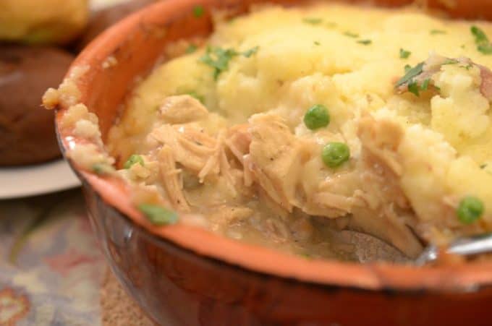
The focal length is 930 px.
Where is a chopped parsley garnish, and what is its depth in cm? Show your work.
Position in the image: (223, 58)
Endpoints: (200, 61), (259, 48)
Size in pixels = sqrt((259 - 200)^2 + (61 - 48)^2) = 60 px
Real size: about 2.1 cm
Depth = focal length * real size / size in pixels = 930 * 2.1 / 60 = 32.5 cm
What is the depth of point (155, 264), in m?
0.236
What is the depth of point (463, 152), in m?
0.261
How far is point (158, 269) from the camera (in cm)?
23.6
